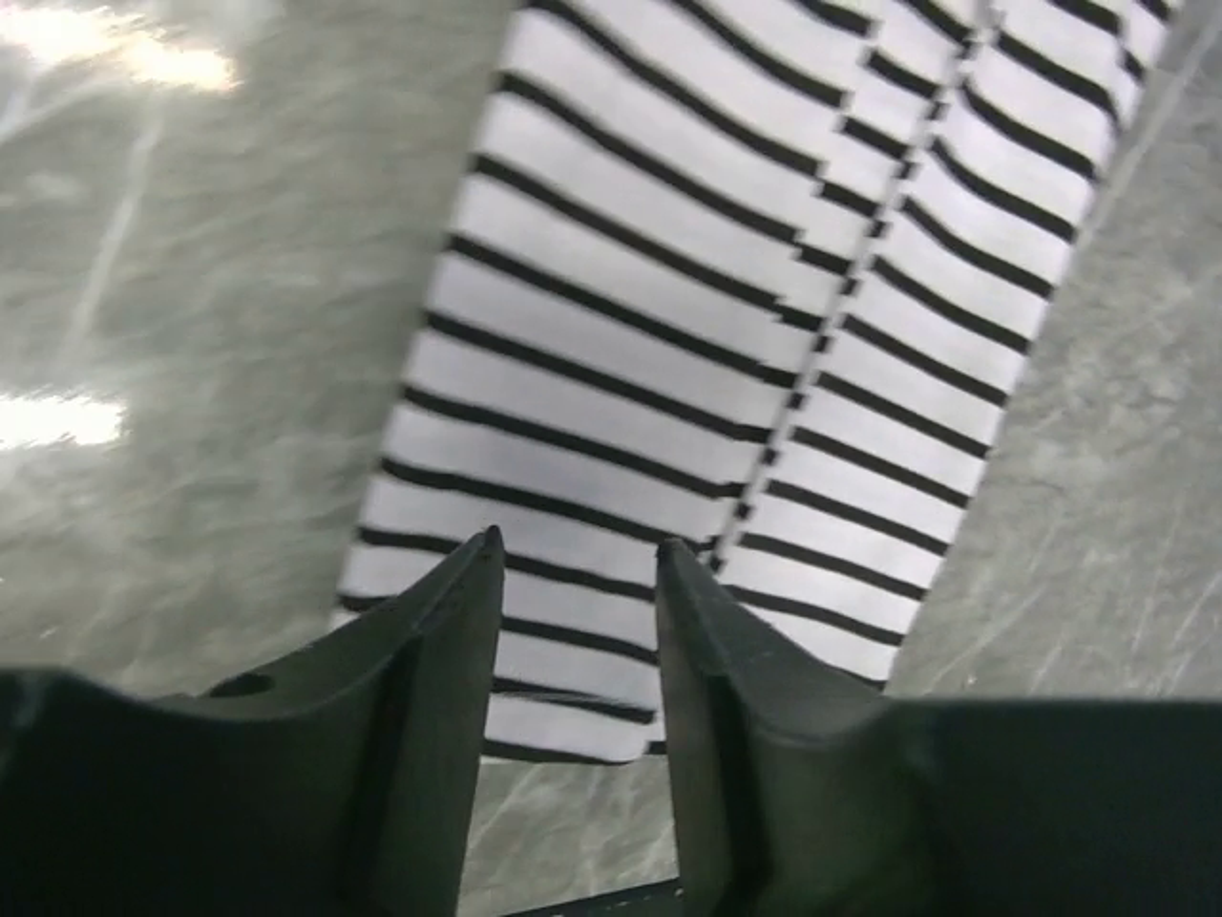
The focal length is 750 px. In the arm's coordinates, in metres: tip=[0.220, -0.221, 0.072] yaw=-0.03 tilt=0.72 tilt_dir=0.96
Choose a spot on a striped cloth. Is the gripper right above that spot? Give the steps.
Striped cloth: at (753, 262)
Going straight down, the gripper lands at: (488, 467)
Error right in the image ~ 0.079 m
Error up in the image ~ 0.053 m
Image right, in the arm's axes = (cos(yaw), sin(yaw)) = (cos(-0.03), sin(-0.03)) = (1.000, -0.030)
Image up, in the arm's axes = (-sin(yaw), cos(yaw)) = (0.030, 1.000)
Move = error right * image right + error up * image up = 0.079 * (1.000, -0.030) + 0.053 * (0.030, 1.000) = (0.081, 0.051) m
Goal = tip + move = (0.220, -0.221) + (0.081, 0.051) = (0.301, -0.170) m
Length of the move = sqrt(0.081**2 + 0.051**2) = 0.096 m
Lined up (within 0.02 m)? 0.096 >= 0.02, so no
